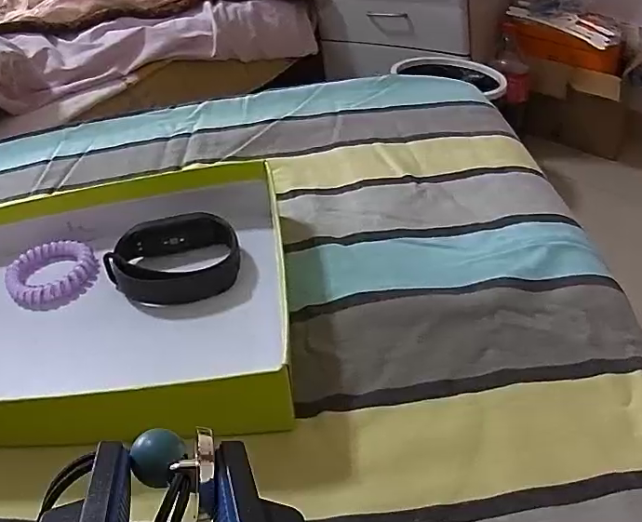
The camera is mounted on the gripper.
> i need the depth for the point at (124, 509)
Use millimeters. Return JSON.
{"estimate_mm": 92}
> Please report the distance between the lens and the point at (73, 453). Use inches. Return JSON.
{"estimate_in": 7.7}
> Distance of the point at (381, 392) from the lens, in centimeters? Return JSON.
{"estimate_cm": 21.6}
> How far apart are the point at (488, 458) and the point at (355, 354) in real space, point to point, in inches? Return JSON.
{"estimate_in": 2.8}
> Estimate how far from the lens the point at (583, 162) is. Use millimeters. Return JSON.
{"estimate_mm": 1356}
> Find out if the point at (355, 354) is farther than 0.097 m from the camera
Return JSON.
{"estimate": true}
